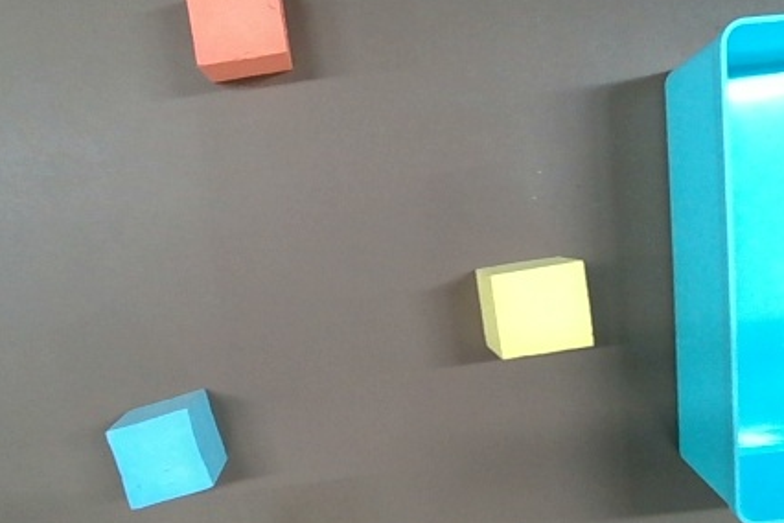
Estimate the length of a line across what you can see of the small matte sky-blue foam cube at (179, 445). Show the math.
Real span ≈ 7.5 cm
Endpoints: (118, 466), (218, 433)
Apparent span = √((218 - 118)² + (466 - 433)²) = 105 px
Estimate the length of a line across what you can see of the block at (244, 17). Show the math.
Real span ≈ 6.1 cm
Endpoints: (192, 27), (285, 11)
Apparent span = √((285 - 192)² + (27 - 11)²) = 94 px
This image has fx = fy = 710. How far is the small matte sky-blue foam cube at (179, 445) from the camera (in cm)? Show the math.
Distance = focal length · real span / apparent span = 710 · 7.5 / 105 = 50.7 cm
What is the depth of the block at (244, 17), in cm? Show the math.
Distance = focal length · real span / apparent span = 710 · 6.1 / 94 = 46.1 cm
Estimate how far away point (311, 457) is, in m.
0.559
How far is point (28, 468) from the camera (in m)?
0.559
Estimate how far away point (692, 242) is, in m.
0.498
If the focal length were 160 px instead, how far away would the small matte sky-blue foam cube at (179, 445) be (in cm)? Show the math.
Distance = focal length · real span / apparent span = 160 · 7.5 / 105 = 11.4 cm
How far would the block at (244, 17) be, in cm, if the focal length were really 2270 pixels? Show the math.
Distance = focal length · real span / apparent span = 2270 · 6.1 / 94 = 147.3 cm
